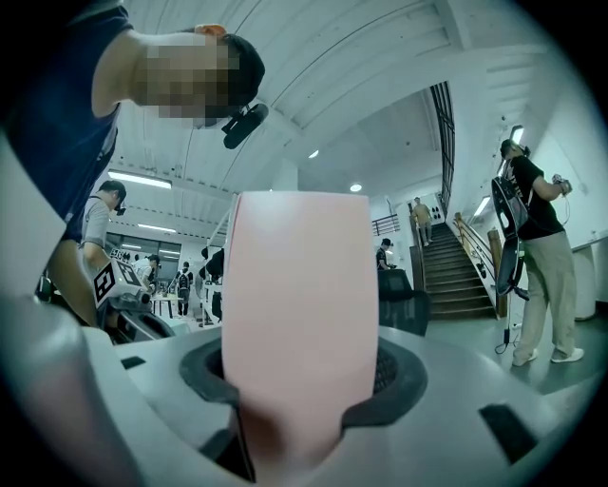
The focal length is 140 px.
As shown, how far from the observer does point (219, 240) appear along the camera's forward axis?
2.35m

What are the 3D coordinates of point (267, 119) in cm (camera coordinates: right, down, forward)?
(-38.1, -131.7, 117.5)

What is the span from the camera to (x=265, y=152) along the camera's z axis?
1.82 metres

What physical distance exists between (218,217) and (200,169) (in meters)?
1.97

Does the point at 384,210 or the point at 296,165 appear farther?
the point at 384,210

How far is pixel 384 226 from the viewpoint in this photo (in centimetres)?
646.3

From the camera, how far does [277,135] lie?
1.57 meters

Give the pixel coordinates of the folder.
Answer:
[299,305]

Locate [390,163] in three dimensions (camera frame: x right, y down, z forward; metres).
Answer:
(3.836, -3.690, 5.259)

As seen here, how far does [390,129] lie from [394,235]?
14.044 ft

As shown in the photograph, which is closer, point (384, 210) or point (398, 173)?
point (398, 173)

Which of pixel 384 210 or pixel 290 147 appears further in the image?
pixel 384 210

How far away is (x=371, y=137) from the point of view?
13.627ft

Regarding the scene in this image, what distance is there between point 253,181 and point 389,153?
18.537 ft

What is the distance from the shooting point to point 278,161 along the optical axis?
5.705 ft

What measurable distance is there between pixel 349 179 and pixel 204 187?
6.13 metres

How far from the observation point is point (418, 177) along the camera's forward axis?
206.19 inches

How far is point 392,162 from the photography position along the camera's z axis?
5.20m
